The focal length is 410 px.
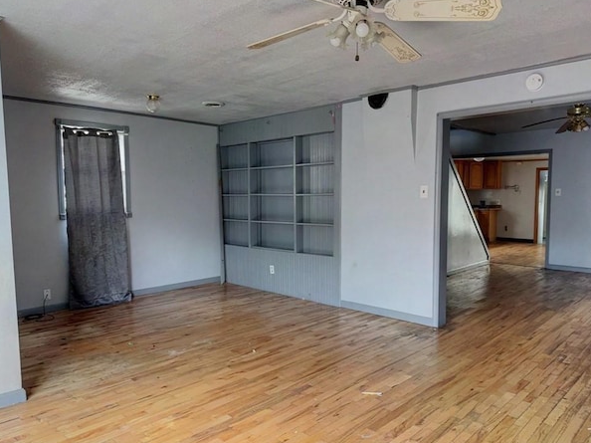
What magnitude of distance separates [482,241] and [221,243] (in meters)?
4.96

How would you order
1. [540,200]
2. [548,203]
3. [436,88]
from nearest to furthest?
[436,88] → [548,203] → [540,200]

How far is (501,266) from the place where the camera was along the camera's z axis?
7629mm

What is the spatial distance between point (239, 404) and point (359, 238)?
2579 mm

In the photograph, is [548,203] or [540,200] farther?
[540,200]

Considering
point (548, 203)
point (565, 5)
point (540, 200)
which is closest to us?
point (565, 5)

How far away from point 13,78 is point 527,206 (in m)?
11.3

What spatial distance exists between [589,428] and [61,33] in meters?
4.01

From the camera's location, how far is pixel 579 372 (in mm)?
3067

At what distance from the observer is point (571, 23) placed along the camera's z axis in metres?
2.56

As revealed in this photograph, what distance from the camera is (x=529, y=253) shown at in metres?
9.12

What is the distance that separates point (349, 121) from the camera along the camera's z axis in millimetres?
4769

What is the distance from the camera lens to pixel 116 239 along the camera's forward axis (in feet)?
17.2

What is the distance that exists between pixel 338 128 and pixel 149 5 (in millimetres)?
2906

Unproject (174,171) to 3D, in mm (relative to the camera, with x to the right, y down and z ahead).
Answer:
(-1720, -707, 5875)

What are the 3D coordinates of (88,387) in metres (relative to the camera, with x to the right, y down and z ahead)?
(-1.46, 1.17, 2.88)

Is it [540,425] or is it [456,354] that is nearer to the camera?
[540,425]

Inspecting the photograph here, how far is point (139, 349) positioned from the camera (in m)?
3.58

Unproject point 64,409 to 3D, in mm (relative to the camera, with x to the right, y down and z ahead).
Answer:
(-1455, 1182, 2573)

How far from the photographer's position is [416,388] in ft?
9.23

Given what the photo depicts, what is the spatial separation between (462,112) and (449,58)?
31.8 inches

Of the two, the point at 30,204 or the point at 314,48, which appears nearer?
the point at 314,48

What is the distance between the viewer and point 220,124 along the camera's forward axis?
632 cm
